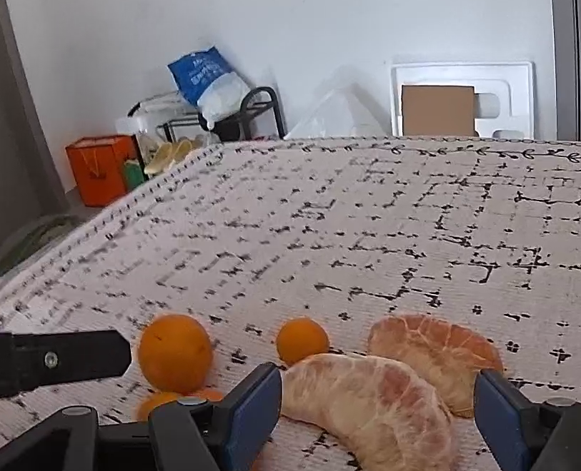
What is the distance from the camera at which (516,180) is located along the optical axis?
0.356 metres

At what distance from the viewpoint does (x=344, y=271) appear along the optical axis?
304 mm

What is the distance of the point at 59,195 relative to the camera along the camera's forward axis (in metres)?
2.680

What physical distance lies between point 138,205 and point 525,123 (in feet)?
4.531

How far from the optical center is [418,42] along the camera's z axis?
1.598m

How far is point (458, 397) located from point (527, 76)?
1.505 meters

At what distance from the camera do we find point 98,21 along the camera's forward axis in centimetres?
220.2

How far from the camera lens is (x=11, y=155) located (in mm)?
2473

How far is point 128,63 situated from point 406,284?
2265 mm

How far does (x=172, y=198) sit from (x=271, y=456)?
1.037ft

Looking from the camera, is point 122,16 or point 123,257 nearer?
point 123,257

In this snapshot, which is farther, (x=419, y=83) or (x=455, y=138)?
(x=419, y=83)

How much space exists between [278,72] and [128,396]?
1.798 meters

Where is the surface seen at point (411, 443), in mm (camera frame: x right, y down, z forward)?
(42, 76, 179)

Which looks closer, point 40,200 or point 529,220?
point 529,220

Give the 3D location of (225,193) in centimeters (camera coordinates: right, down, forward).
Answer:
(-5.7, -3.7, 46.2)

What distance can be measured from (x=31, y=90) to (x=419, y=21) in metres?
1.960

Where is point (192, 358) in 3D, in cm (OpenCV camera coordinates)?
(-4.6, 5.6, 24.1)

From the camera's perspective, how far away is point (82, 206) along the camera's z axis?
2689 mm

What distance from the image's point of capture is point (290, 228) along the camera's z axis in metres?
0.376

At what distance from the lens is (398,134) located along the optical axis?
1726mm

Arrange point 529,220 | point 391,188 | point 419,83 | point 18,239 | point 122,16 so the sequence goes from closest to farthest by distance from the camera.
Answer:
1. point 529,220
2. point 391,188
3. point 419,83
4. point 122,16
5. point 18,239

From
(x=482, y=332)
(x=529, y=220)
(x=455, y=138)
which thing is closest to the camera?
(x=482, y=332)
